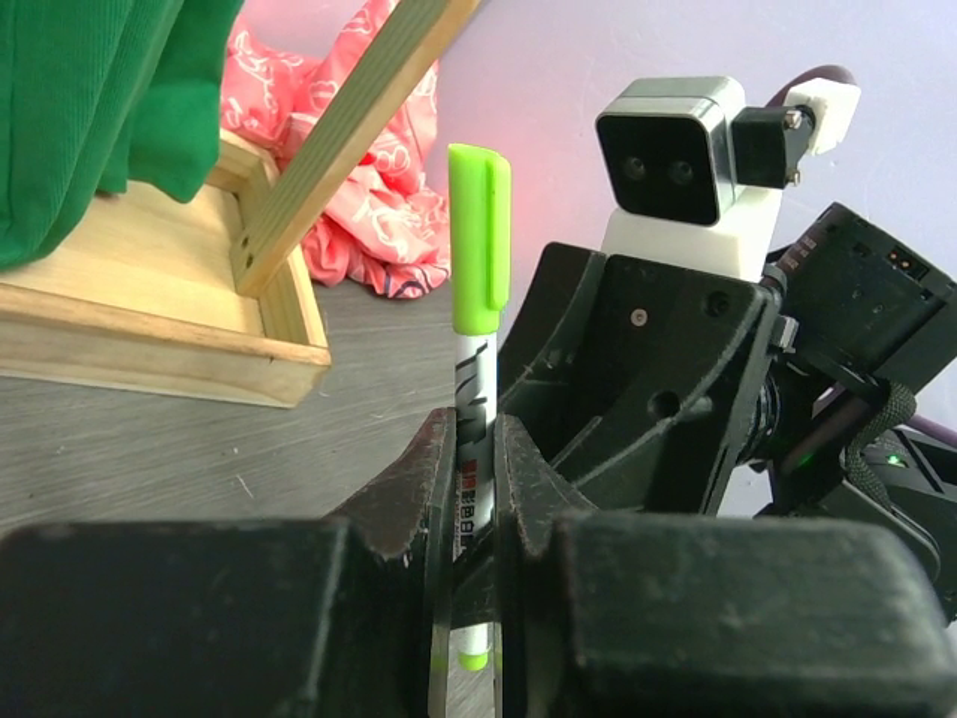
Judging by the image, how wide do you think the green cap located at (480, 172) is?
1.3 centimeters.

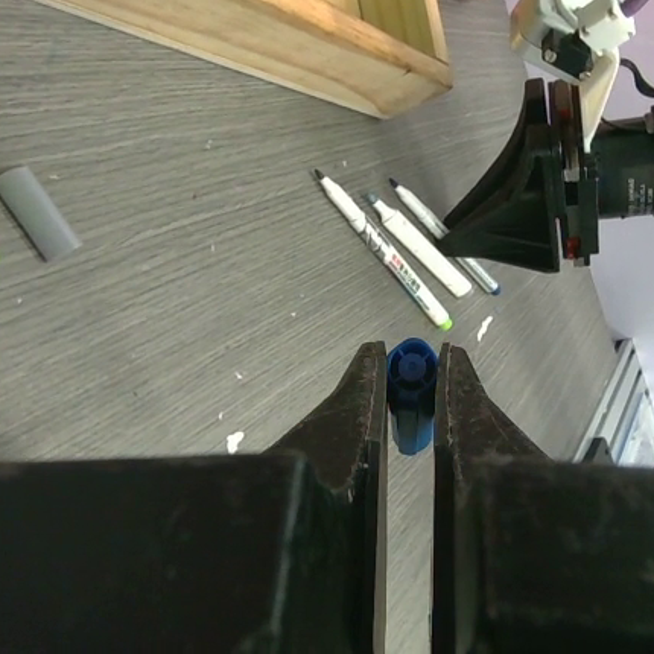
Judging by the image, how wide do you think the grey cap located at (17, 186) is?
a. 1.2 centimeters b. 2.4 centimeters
a

